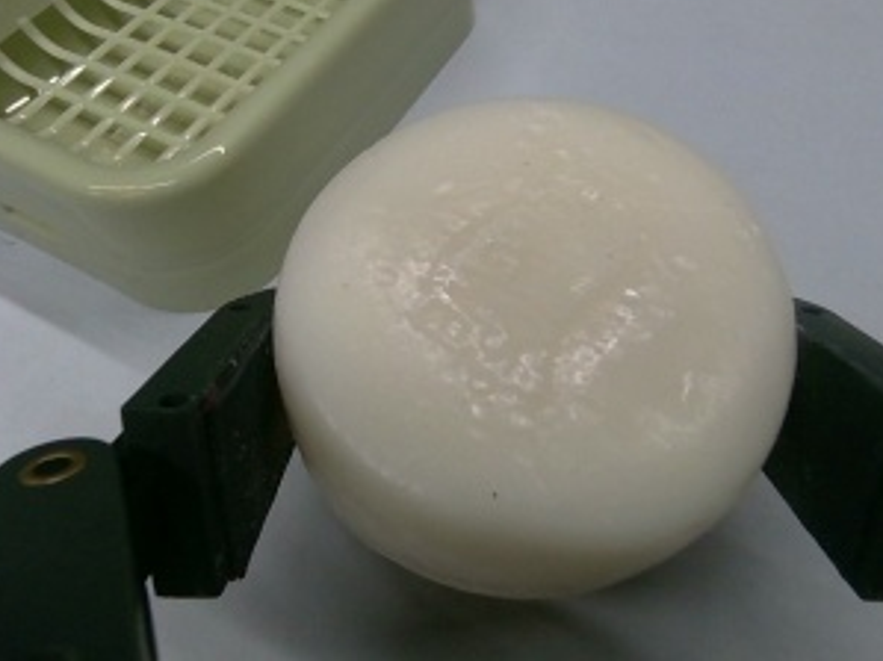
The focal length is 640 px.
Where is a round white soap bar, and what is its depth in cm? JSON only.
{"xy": [536, 305], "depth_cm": 7.1}
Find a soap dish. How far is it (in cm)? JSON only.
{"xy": [134, 95], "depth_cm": 14.0}
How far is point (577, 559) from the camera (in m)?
0.06
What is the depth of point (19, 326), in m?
0.13
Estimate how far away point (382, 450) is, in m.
0.07
